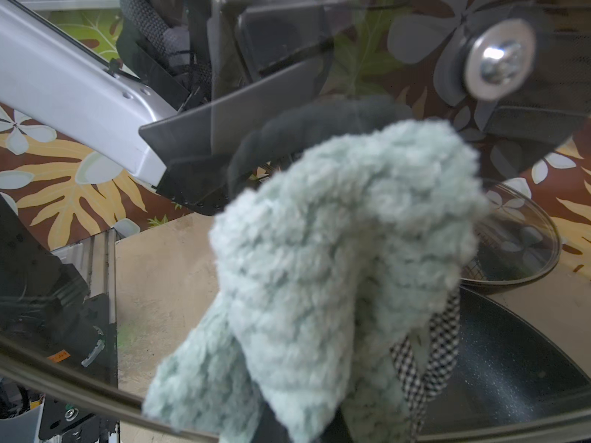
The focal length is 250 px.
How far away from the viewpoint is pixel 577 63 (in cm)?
6.1

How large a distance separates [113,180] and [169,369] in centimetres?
62.8

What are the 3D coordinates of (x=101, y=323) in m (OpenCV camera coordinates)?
(-0.320, 0.158, 0.415)

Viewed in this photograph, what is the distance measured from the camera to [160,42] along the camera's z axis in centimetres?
15.7

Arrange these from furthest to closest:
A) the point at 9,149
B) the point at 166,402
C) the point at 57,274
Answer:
the point at 9,149 → the point at 57,274 → the point at 166,402

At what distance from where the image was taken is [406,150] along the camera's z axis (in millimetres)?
58

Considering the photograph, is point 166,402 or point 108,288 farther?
point 108,288

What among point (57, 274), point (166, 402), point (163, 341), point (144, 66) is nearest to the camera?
point (166, 402)

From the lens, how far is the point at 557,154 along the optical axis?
428mm

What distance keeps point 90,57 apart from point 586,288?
0.710m

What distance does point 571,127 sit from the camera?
6.7 centimetres

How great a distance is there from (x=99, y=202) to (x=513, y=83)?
709mm

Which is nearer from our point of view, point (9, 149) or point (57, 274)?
point (57, 274)

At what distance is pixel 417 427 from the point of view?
0.085 m

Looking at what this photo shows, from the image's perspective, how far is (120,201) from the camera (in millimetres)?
592

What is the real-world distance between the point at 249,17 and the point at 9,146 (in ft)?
1.993

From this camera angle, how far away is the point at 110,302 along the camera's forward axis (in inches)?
17.96

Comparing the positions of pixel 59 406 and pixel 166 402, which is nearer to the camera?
pixel 166 402

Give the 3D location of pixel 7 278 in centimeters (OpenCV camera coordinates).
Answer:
(-29.2, 5.3, 25.5)

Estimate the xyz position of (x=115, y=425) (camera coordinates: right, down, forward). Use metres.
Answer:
(-0.227, 0.239, 0.315)

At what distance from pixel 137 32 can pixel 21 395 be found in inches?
17.11

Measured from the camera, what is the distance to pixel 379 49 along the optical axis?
71 mm

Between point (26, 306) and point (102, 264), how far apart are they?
26.9 cm
